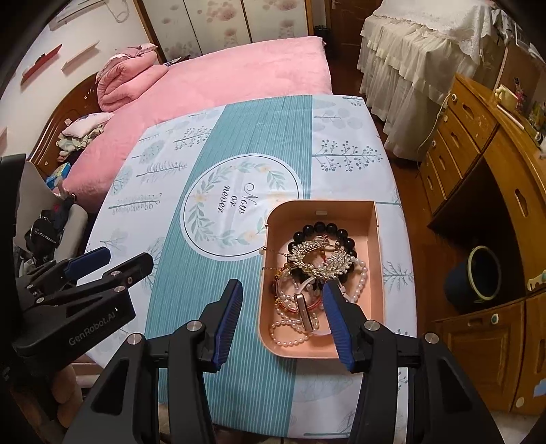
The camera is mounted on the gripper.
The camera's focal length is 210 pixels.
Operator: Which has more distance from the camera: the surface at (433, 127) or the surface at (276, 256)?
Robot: the surface at (433, 127)
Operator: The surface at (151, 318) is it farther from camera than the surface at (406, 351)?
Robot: yep
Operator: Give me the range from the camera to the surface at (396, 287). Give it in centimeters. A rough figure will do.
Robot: approximately 23 cm
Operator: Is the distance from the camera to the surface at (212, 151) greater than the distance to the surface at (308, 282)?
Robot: yep
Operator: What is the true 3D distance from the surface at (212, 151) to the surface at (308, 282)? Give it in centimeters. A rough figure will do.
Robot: approximately 33 cm
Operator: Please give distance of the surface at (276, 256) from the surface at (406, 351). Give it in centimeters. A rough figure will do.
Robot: approximately 21 cm
